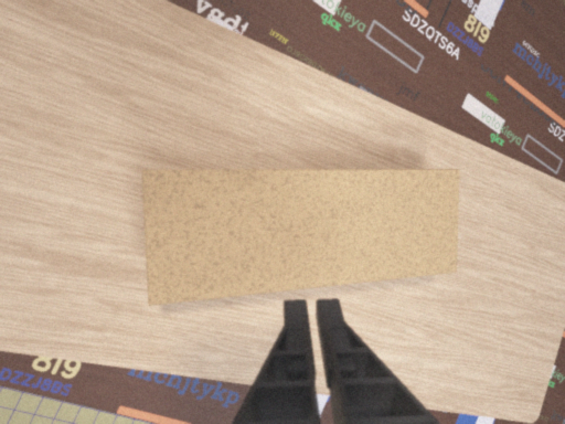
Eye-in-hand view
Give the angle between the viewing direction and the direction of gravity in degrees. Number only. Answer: 17
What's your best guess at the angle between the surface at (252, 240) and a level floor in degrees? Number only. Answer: 0
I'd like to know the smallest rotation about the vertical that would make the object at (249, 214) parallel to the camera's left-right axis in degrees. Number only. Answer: 1
